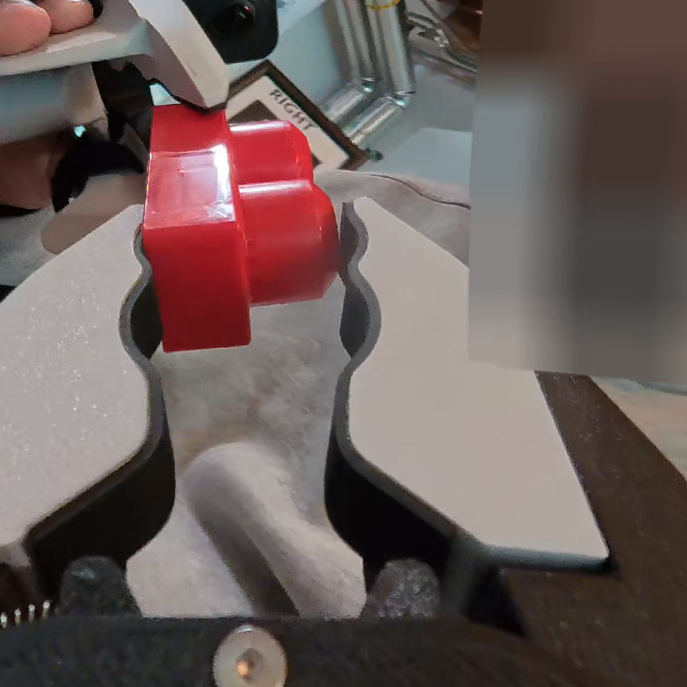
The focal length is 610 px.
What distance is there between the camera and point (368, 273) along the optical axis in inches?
4.08

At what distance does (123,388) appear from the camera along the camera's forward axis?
0.261 ft

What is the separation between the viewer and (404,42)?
2.980 meters

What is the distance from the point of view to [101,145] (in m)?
0.208

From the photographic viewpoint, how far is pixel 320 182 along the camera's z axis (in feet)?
1.309

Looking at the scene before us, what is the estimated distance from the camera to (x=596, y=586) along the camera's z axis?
0.068 metres

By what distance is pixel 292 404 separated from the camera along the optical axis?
0.324 metres

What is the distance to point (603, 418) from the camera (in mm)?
84

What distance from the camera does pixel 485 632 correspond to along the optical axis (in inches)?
2.31
